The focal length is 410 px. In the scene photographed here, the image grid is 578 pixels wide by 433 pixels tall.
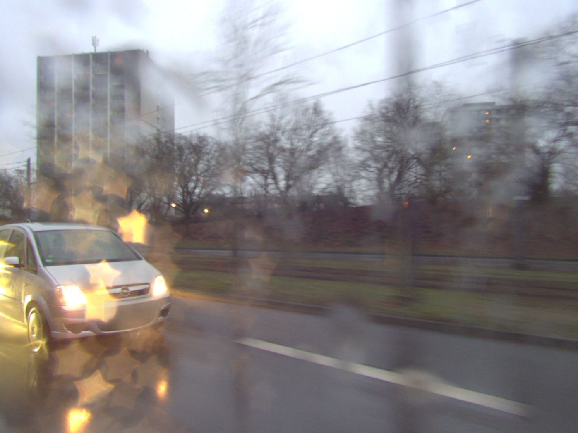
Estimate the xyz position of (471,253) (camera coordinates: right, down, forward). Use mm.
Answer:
(10968, 2189, 25174)

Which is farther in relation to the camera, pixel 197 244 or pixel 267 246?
pixel 197 244

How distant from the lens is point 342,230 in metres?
34.1

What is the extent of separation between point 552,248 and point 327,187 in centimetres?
1765

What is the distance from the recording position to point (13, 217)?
71.9 m

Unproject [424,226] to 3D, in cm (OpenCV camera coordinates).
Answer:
(999, 70, 3072)

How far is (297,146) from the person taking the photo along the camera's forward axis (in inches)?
1429

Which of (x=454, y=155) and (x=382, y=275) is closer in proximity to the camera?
(x=382, y=275)

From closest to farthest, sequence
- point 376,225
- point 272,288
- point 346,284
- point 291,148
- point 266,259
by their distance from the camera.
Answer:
point 272,288 < point 346,284 < point 266,259 < point 376,225 < point 291,148

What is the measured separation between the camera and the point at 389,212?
34.6 metres

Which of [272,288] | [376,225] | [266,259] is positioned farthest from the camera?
[376,225]

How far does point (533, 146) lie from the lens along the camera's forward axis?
90.6 feet

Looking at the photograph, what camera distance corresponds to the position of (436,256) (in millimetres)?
24427

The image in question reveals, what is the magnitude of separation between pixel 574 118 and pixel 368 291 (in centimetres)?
2200

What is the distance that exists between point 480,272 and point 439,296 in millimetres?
5609

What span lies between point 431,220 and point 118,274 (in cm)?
2868

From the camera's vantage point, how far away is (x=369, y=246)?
2995 centimetres

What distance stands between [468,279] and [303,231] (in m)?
25.3

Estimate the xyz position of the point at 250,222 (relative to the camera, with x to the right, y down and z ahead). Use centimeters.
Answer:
(-391, 63, 4188)

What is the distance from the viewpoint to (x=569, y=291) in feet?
28.2

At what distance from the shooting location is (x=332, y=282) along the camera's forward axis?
1053 centimetres

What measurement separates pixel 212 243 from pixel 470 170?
23.2m

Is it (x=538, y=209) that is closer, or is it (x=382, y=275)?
(x=382, y=275)
